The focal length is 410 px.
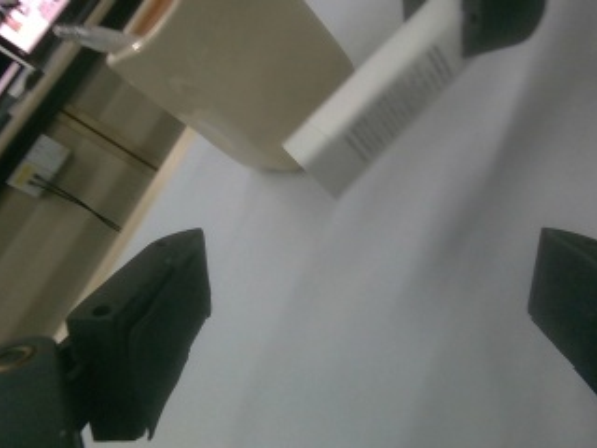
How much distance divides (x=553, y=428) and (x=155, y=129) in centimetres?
151.3

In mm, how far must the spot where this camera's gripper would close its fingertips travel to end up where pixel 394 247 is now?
65

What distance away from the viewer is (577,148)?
13.8 cm

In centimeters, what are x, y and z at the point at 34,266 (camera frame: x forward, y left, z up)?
(126.2, 78.4, -12.6)

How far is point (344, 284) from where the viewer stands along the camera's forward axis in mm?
182

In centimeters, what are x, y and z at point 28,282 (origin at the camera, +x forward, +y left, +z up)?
(126.2, 79.9, -17.5)

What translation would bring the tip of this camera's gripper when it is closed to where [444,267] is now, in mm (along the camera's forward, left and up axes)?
(40, -38, -9)

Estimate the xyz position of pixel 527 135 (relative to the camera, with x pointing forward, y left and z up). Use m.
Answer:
(0.155, -0.091, 0.035)

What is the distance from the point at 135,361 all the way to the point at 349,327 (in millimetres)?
114

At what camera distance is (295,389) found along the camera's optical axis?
173 millimetres

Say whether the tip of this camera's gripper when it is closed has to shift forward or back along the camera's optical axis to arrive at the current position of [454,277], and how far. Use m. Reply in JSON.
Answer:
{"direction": "forward", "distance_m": 0.035}

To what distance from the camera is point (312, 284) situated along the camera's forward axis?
196mm

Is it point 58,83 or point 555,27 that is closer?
point 555,27

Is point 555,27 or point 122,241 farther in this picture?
point 122,241

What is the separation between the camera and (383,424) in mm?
140

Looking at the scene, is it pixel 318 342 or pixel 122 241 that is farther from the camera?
pixel 122 241

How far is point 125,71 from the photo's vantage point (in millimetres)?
215

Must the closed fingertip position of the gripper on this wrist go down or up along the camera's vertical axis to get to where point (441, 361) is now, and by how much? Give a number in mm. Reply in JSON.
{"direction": "down", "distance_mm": 40}

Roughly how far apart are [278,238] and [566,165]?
14.5 centimetres

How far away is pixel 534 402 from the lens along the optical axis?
0.112m

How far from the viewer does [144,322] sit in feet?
0.233

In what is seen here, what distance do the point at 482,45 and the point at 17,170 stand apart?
1.377m

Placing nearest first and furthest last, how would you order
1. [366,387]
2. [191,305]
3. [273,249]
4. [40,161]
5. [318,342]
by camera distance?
[191,305] < [366,387] < [318,342] < [273,249] < [40,161]

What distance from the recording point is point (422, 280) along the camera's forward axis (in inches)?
6.15

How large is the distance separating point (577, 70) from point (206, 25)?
156mm

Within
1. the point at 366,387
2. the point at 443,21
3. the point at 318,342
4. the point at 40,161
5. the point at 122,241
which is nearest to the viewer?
the point at 443,21
